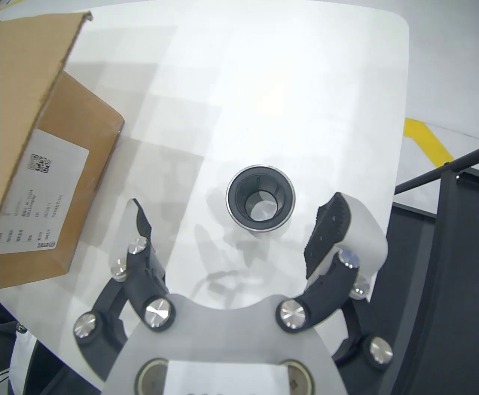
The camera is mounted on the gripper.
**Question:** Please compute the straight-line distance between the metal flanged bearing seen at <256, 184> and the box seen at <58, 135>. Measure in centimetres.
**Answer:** Looks like 21.6 cm.

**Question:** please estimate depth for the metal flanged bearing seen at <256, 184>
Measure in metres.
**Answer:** The camera is 0.152 m from the metal flanged bearing seen at <256, 184>.

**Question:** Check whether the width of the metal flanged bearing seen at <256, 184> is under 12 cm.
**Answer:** yep

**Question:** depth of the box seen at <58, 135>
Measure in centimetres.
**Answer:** Roughly 18.2 cm from the viewpoint.

